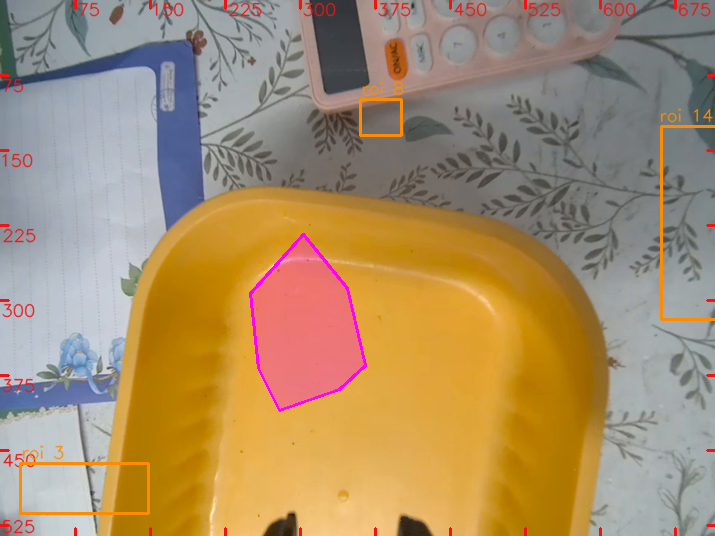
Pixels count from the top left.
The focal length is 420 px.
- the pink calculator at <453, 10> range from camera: 20.0 centimetres
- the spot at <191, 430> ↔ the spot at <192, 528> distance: 4.6 centimetres
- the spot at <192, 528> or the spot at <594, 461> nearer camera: the spot at <594, 461>
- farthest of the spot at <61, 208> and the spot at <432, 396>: the spot at <61, 208>
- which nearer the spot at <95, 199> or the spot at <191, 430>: the spot at <191, 430>
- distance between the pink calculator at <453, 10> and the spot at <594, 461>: 18.1 centimetres
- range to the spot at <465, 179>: 20.9 centimetres
